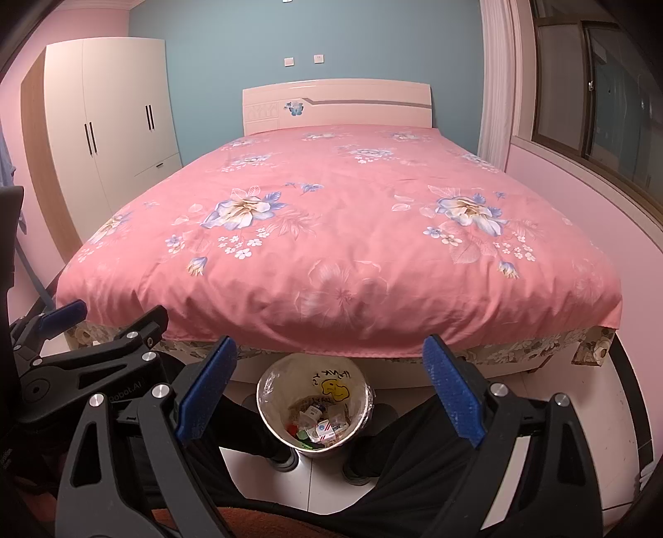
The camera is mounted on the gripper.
Operator: From where this photo was taken, how far away is the surface at column 166, row 141?
Robot: 2.011 m.
Operator: What distance is there between the surface at column 267, row 127 and the surface at column 166, row 141?
Robot: 1.122 m.
Operator: Checking: how far is the surface at column 418, row 152 from my camera right now?
Robot: 1.132 m.
Operator: How much more remote from the camera is the surface at column 513, row 99 than the surface at column 319, row 459?
Robot: 0.693 m.
